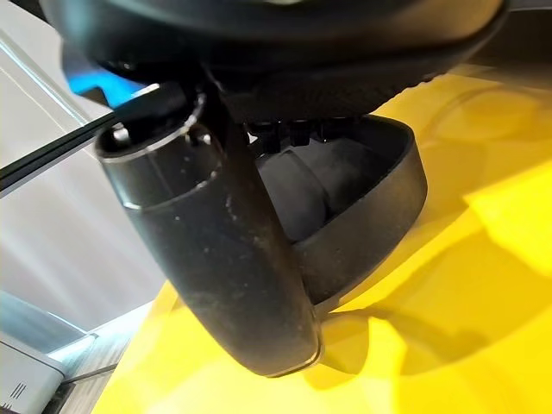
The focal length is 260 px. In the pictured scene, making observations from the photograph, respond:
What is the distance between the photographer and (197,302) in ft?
0.221

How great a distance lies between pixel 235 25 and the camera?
42 millimetres

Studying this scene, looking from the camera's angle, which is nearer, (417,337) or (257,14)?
(257,14)

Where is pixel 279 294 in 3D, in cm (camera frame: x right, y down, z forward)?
(0.1, 2.2, 7.1)

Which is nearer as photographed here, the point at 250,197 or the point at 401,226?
the point at 250,197

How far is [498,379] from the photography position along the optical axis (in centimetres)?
7.7

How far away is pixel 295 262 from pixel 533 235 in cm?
9.9

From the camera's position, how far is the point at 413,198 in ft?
0.363

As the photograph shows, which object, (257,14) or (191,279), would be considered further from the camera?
(191,279)

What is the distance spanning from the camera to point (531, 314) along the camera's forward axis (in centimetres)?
8.4

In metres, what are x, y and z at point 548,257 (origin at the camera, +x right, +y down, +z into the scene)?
(0.099, 0.015, 0.093)

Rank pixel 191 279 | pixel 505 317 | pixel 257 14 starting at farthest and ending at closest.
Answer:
1. pixel 505 317
2. pixel 191 279
3. pixel 257 14

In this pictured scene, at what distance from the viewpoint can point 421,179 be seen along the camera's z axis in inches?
4.47

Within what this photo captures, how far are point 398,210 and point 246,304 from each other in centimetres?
7.5

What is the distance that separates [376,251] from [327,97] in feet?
0.222

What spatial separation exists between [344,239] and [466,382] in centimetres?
5.8

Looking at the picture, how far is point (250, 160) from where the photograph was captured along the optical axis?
0.207 ft

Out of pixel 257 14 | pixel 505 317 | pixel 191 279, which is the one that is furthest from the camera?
pixel 505 317

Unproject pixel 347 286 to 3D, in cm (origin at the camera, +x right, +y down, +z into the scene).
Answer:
(2.8, 2.8, 10.3)

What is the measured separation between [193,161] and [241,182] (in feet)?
0.038

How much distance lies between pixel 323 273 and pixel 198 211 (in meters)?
0.059

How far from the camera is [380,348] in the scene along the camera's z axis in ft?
0.340

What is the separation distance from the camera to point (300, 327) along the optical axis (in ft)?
0.258
